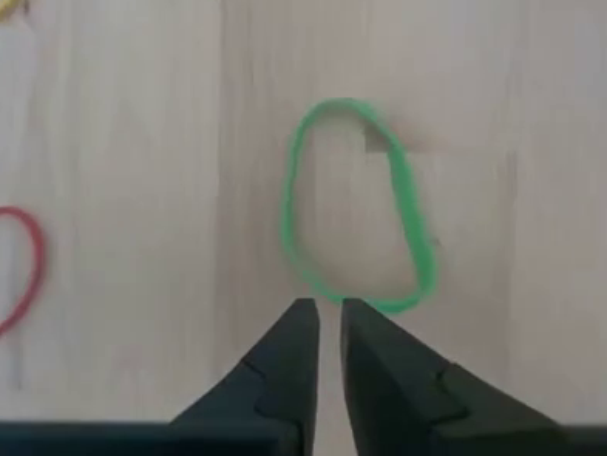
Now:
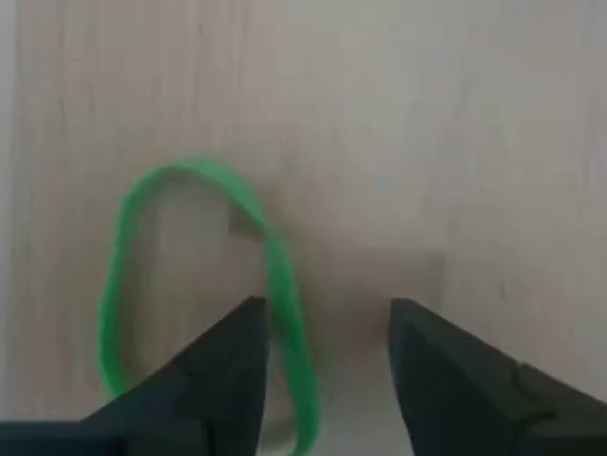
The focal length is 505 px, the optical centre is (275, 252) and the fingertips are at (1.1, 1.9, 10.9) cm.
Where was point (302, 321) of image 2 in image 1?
[420, 210]
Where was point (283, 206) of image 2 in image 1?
[402, 128]
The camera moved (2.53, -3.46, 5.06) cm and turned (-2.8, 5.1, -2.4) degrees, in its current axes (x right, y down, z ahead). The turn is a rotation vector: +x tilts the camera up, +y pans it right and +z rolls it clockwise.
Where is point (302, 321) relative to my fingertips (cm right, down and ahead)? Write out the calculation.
Match in image 1: (420, 210)
Lens distortion: small
Without the rotation = (420, 210) rotated by (2.8, -5.1, 2.4) degrees = (375, 191)
Parallax in y = 191 − 321 = -130 px
Pixels from centre = 191 − 252 = -61 px
Depth = (focal length × move down − pixels from centre × move ahead) / parallax = (505 × (-3.46) − (-61) × 5.06) / (-130) = (-1747.3 − (-308.66)) / (-130) = -1438.64 / (-130) = 11.1 cm
Right of the camera = (x − centre x) × depth / focal length = (302 − 275) × 11.1 / 505 = 0.6 cm
Down from the camera = (y − centre y) × depth / focal length = (321 − 252) × 11.1 / 505 = 1.5 cm
Offset = (right, down, depth) − fingertips = (0.6, 1.5, 11.1) − (1.1, 1.9, 10.9) = (-0.5, -0.4, 0.2) cm
Would the fingertips close on that exact spot? yes
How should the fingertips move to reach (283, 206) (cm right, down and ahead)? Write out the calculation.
Match in image 1: (402, 128)
Lens distortion: small
Without the rotation = (402, 128) rotated by (2.8, -5.1, 2.4) degrees = (362, 109)
Parallax in y = 109 − 206 = -97 px
Pixels from centre = 109 − 252 = -143 px
Depth = (focal length × move down − pixels from centre × move ahead) / parallax = (505 × (-3.46) − (-143) × 5.06) / (-97) = (-1747.3 − (-723.58)) / (-97) = -1023.72 / (-97) = 10.6 cm
Right of the camera = (x − centre x) × depth / focal length = (283 − 275) × 10.6 / 505 = 0.2 cm
Down from the camera = (y − centre y) × depth / focal length = (206 − 252) × 10.6 / 505 = -1.0 cm
Offset = (right, down, depth) − fingertips = (0.2, -1.0, 10.6) − (1.1, 1.9, 10.9) = (-0.9, -2.9, -0.3) cm
Would the fingertips close on that exact spot? no
